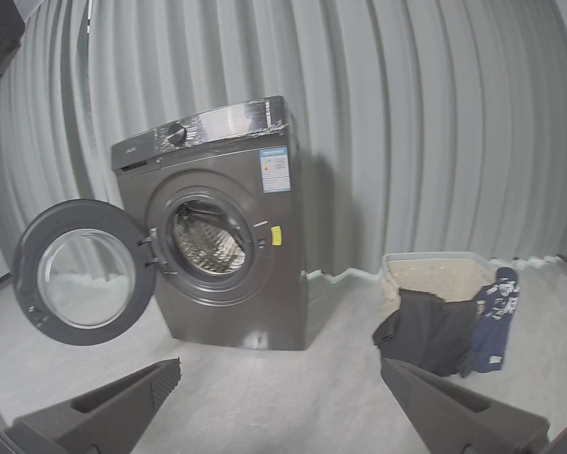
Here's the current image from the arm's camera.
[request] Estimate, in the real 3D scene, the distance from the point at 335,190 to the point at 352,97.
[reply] ~491 mm
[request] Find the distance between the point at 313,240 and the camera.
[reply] ~1215 mm
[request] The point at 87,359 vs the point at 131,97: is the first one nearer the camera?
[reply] yes
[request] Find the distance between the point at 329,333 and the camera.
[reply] ~825 mm
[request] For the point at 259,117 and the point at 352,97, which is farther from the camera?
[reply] the point at 352,97
